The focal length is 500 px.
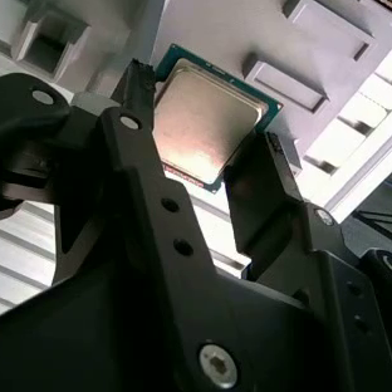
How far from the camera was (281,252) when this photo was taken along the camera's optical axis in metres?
0.122

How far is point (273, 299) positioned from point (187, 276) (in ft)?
0.072

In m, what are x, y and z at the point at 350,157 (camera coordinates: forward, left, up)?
(0.380, -0.115, 0.029)

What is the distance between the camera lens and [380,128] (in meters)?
0.366

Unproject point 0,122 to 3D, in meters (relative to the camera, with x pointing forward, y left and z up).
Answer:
(0.090, 0.037, 0.014)

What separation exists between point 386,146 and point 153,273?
0.340m

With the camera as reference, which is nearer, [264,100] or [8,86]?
[8,86]

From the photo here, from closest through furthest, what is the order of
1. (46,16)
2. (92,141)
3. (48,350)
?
(48,350)
(92,141)
(46,16)

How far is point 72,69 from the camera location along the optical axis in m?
0.330

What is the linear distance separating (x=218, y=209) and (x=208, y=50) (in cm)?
13.6

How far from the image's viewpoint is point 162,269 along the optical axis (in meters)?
0.074

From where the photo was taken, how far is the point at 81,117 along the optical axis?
11.4 cm

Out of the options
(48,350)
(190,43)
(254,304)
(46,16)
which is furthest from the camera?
(190,43)

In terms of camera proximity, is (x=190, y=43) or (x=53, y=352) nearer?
(x=53, y=352)

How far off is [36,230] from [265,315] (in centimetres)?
36.6

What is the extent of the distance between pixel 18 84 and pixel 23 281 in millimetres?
389

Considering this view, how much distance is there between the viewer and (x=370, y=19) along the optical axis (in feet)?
1.016

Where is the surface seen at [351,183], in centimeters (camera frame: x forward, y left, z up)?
(39.6, -12.0, 1.0)

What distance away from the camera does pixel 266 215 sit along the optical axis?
13.2 centimetres

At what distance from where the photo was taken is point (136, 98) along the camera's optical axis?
0.413 feet

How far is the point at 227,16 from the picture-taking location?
30.9 centimetres

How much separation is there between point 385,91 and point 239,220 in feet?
0.816

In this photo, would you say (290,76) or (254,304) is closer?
(254,304)
